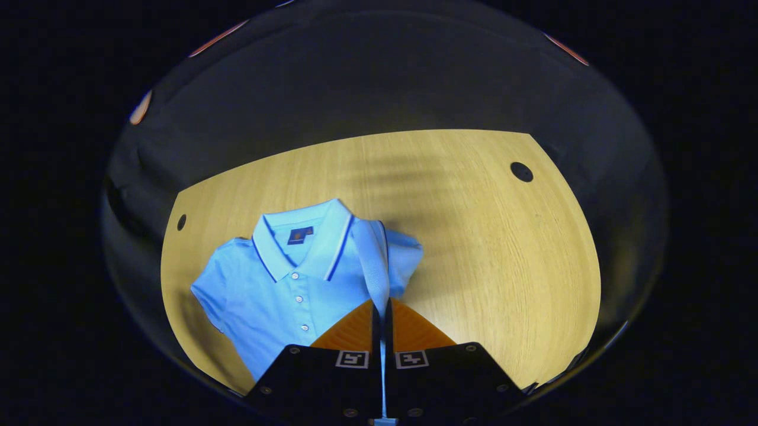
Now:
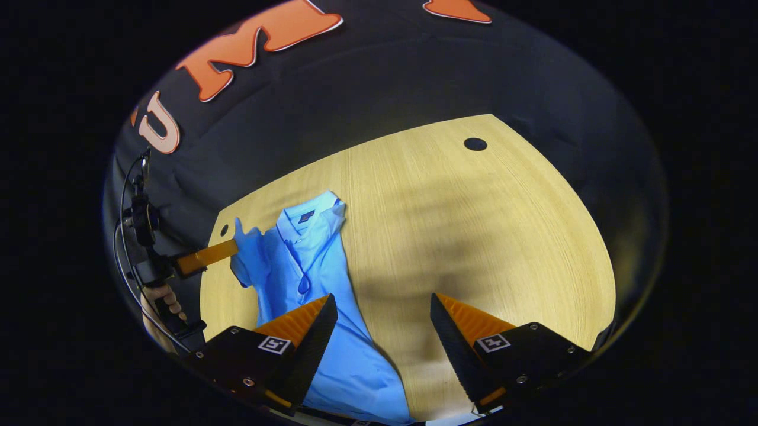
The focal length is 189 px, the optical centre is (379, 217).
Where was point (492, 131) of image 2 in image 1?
[534, 158]
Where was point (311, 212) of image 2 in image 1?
[308, 228]
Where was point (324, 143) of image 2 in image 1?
[333, 123]
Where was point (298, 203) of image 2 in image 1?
[285, 206]
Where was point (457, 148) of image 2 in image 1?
[504, 173]
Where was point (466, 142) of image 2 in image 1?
[512, 166]
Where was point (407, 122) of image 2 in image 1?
[446, 121]
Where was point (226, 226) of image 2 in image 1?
[184, 216]
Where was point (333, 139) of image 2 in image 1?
[347, 120]
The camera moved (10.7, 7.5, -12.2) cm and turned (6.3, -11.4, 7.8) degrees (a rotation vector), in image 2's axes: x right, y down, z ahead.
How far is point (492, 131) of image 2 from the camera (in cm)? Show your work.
Match in image 1: (534, 158)
Lens distortion: too large to triangulate
Estimated depth ≈ 38.5 cm
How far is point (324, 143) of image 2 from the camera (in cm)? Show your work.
Match in image 1: (333, 123)
Lens distortion: too large to triangulate
Estimated depth ≈ 48.9 cm
